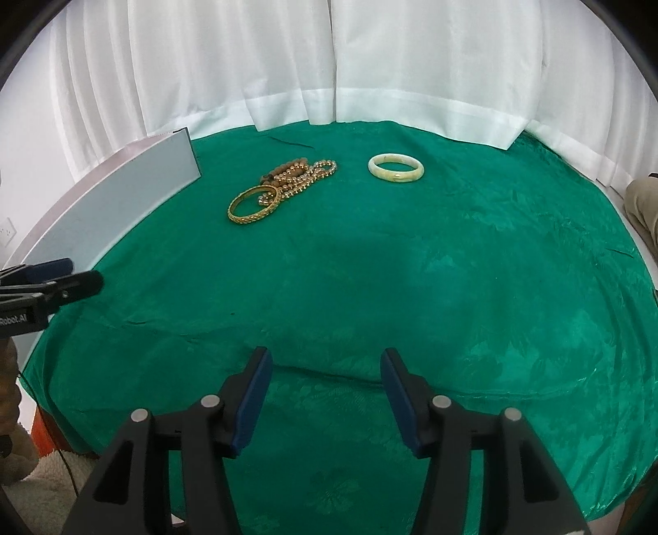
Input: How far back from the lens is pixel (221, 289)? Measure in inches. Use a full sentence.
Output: The distance between the lens and pixel (221, 289) is 7.7 in.
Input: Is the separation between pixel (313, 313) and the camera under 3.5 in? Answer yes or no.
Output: no
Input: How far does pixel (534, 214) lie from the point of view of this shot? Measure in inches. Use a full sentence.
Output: Pixel (534, 214) sits 9.2 in from the camera.
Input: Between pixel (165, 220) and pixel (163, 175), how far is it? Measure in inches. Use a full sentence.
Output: As the crow flies, pixel (163, 175) to pixel (165, 220) is 3.8 in.
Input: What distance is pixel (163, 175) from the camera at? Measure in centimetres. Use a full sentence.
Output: Pixel (163, 175) lies at roughly 31.7 cm from the camera.
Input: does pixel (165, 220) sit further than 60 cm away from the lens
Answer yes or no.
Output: no
